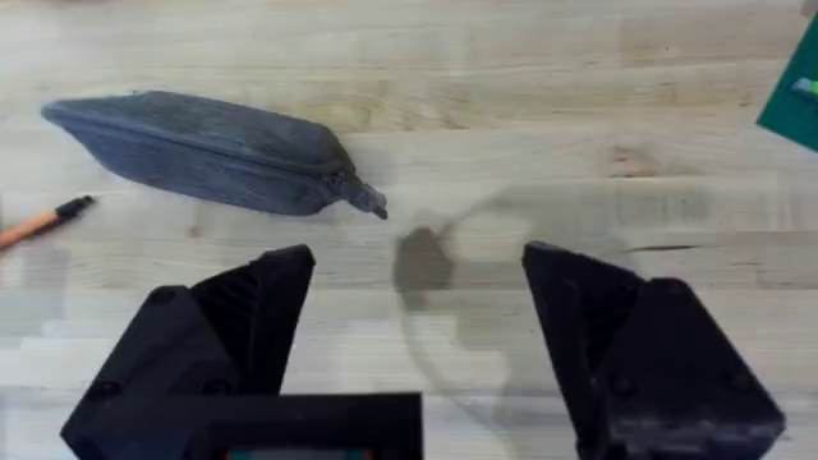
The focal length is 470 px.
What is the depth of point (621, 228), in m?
0.380
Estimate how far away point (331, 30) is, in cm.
41.6
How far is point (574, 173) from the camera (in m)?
0.387
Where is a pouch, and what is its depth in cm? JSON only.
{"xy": [208, 148], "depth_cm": 32.6}
